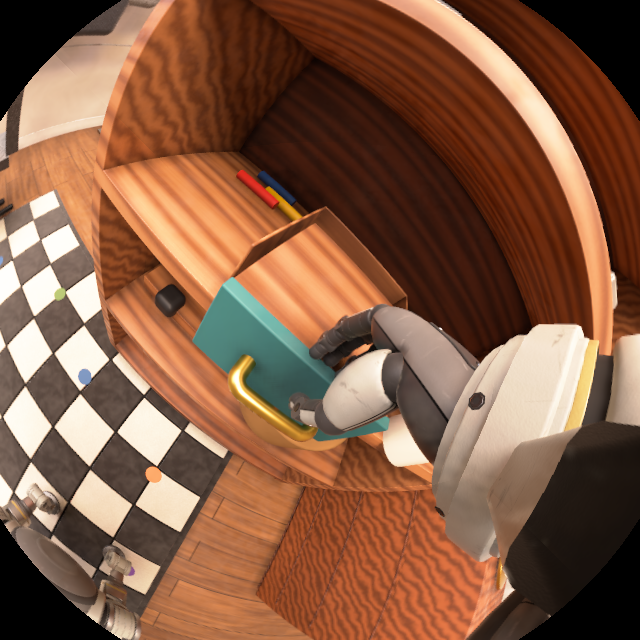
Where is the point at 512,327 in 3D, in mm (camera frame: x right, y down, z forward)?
(593, 23, 522)

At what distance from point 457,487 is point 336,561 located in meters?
0.983

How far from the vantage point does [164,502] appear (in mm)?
539

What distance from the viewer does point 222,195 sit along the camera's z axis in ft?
1.181

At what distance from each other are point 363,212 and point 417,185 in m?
0.151

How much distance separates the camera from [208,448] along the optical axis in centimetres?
80.0

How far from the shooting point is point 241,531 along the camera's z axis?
0.674m

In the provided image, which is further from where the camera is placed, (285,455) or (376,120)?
(285,455)

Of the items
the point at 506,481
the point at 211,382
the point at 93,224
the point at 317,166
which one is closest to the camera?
the point at 506,481

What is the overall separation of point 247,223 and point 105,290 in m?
0.475

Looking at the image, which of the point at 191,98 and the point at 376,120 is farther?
the point at 376,120

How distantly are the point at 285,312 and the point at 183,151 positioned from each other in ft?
1.526

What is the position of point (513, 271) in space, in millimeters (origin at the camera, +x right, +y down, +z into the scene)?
(494, -124, 422)

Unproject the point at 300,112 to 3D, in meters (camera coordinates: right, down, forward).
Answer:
(-0.048, -0.508, 0.390)

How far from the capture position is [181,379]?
0.535 metres

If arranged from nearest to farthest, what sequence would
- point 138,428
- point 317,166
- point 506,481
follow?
point 506,481, point 317,166, point 138,428

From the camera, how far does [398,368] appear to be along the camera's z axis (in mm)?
72

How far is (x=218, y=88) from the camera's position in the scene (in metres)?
0.233

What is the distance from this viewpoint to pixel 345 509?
0.704 metres

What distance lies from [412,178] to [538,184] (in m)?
0.377

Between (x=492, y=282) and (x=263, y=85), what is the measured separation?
0.748m

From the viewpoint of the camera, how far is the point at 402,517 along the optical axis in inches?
20.56

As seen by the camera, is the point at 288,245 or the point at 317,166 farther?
the point at 317,166
